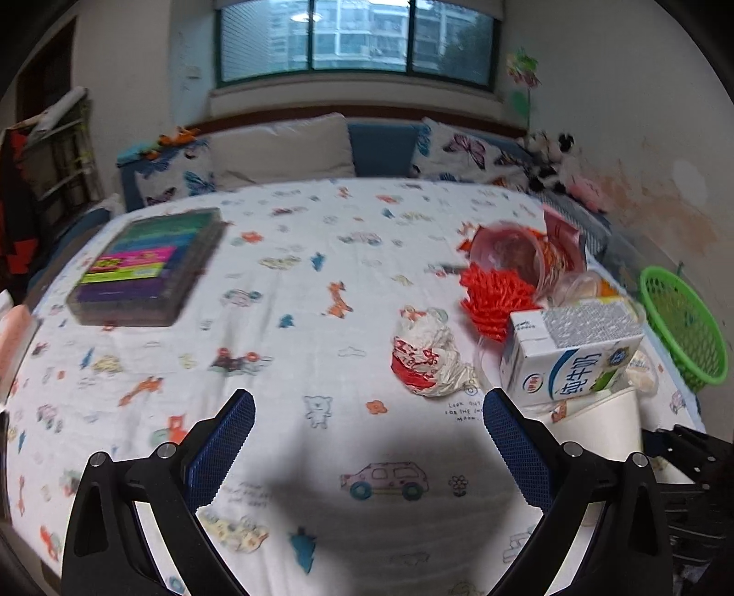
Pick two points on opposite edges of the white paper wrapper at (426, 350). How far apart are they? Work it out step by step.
True size ≈ 4.8 cm
Edges: (391, 369), (453, 337)
Size in pixels = √((453 - 391)² + (369 - 337)²) = 70 px
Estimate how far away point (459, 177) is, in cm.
106.4
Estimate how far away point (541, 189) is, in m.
1.10
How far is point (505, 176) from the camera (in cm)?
107.0
